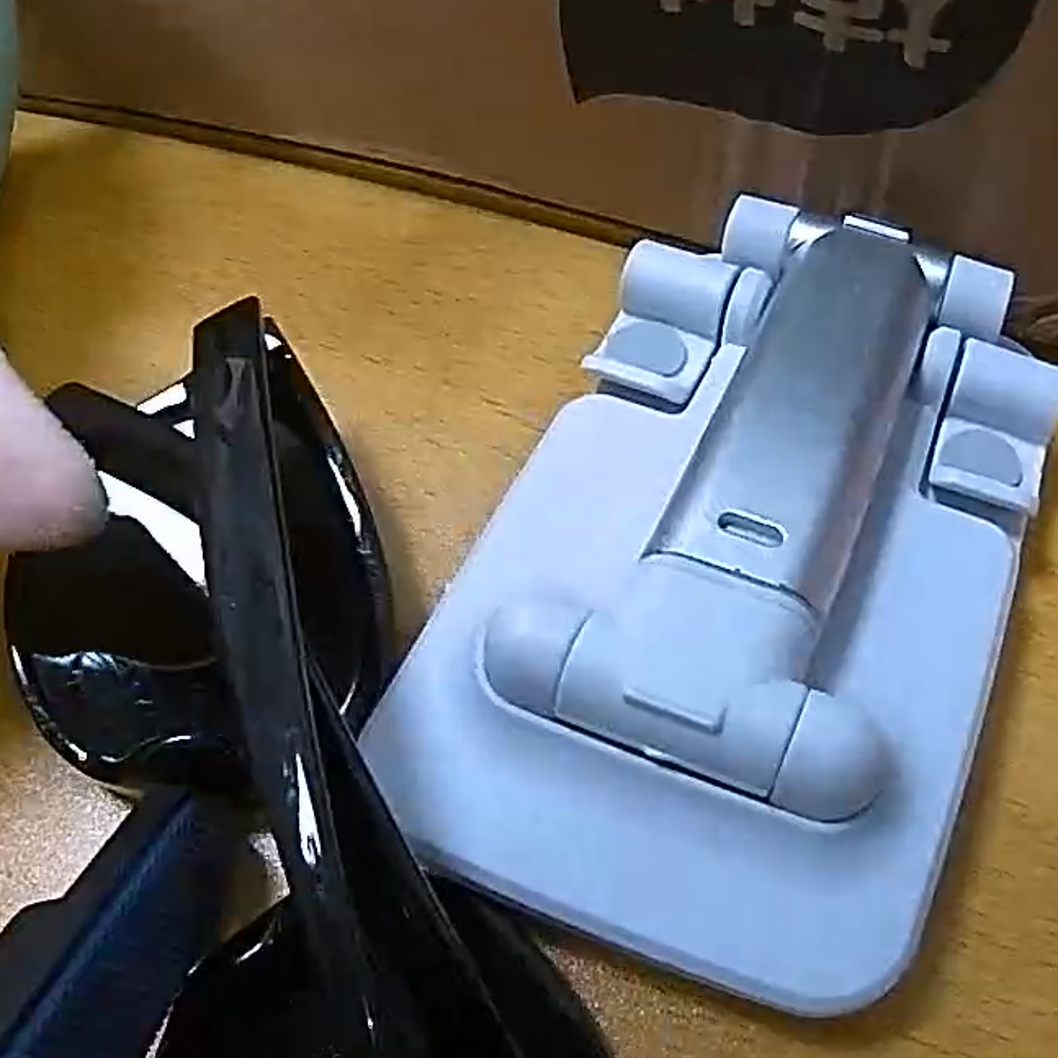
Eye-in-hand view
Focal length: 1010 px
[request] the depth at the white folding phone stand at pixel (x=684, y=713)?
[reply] approximately 10.7 centimeters
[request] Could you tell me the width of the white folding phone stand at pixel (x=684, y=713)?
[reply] approximately 6.9 centimeters
